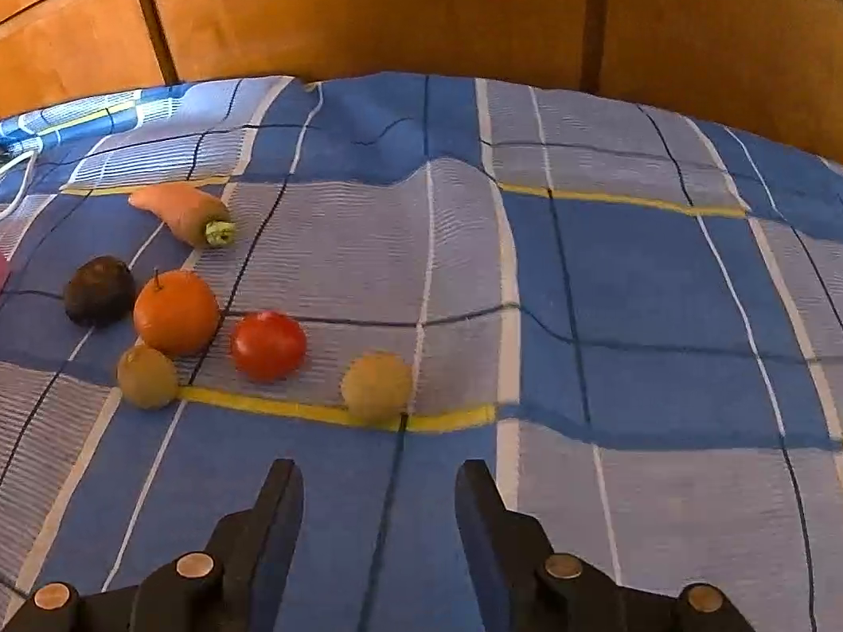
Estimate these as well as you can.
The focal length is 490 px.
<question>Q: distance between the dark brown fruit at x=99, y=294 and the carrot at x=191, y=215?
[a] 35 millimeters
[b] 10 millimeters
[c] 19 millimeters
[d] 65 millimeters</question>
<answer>[d]</answer>
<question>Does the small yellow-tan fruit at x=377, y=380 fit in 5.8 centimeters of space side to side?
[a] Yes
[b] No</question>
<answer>[a]</answer>
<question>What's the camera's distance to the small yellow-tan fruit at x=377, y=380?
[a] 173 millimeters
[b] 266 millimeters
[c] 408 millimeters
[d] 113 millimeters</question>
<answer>[a]</answer>
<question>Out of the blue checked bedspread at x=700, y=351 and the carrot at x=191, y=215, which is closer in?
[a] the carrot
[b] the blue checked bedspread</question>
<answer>[b]</answer>
